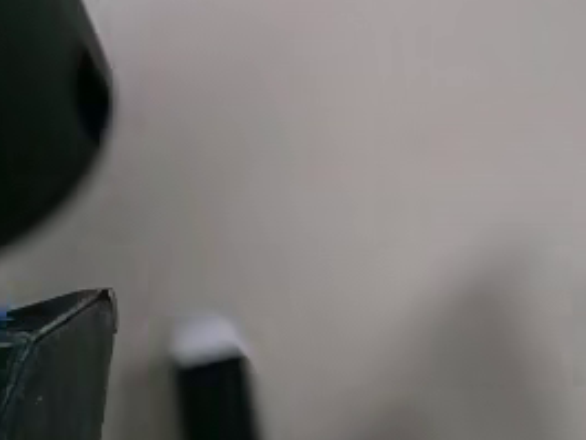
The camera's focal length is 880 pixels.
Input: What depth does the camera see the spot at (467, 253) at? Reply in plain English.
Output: The distance between the camera and the spot at (467, 253) comes out to 14.2 centimetres.
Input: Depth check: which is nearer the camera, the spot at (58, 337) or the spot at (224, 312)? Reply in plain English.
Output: Of the spot at (224, 312) and the spot at (58, 337), the one nearer the lens is the spot at (58, 337).
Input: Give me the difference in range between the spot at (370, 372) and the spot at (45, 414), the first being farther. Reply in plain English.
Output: Behind the spot at (45, 414), at a greater camera distance, sits the spot at (370, 372), by 5.8 centimetres.
